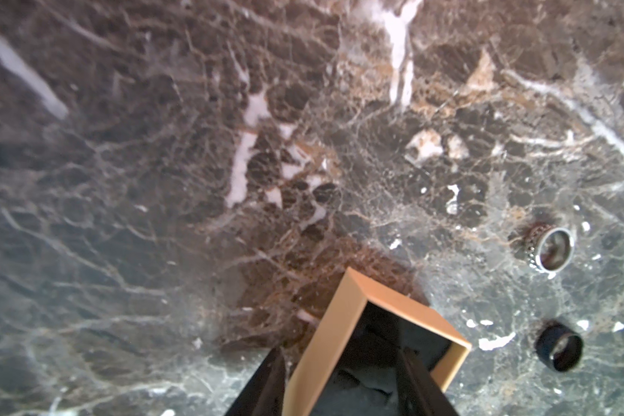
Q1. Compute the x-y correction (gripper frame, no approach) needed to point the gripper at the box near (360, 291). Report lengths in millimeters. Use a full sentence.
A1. To center the box near (360, 291) on the tool axis, the gripper moves 8 mm to the right and 27 mm up.

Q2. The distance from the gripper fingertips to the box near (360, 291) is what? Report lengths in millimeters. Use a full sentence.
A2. Measured at the fingertips, my distance to the box near (360, 291) is 29 mm.

